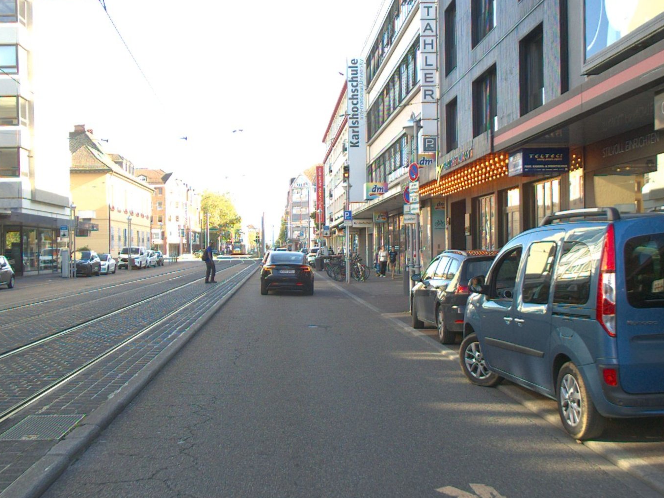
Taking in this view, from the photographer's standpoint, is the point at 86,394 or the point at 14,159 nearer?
the point at 86,394

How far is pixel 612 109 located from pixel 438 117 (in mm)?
20003

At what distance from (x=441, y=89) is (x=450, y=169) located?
9.53m

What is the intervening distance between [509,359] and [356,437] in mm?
2413

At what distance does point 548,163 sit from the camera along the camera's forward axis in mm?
16982

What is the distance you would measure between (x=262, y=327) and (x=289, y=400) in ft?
25.3

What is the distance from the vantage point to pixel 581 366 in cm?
661

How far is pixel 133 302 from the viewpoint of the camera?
72.7 feet

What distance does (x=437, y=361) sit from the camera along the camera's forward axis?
1110 cm

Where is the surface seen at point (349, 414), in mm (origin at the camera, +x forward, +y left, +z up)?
(7436, -164, -1480)

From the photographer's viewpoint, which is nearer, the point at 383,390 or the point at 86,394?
the point at 86,394

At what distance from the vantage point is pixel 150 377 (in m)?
8.99

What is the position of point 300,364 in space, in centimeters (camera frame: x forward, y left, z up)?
(1063, 43, -147)

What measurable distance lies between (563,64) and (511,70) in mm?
3918

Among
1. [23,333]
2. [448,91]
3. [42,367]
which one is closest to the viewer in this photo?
[42,367]

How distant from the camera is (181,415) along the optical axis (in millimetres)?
7281

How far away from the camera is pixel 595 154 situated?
16879 mm

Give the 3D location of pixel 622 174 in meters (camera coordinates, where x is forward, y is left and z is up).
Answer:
(17.53, -6.30, 1.55)

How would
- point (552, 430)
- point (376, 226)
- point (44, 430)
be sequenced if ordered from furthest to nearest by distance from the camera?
point (376, 226), point (552, 430), point (44, 430)

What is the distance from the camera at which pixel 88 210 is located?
7556 centimetres

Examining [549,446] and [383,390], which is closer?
[549,446]

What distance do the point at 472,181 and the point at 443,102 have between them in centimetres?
565

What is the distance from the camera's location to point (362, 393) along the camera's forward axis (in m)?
8.55
